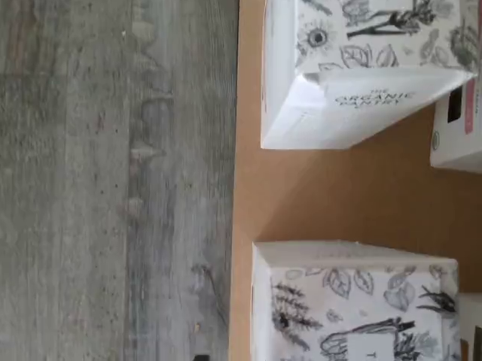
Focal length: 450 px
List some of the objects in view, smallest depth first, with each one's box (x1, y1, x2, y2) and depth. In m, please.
1. white floral box: [251, 241, 460, 361], 0.147 m
2. white floral box: [261, 0, 479, 149], 0.155 m
3. brown cardboard sheet: [230, 0, 482, 361], 0.335 m

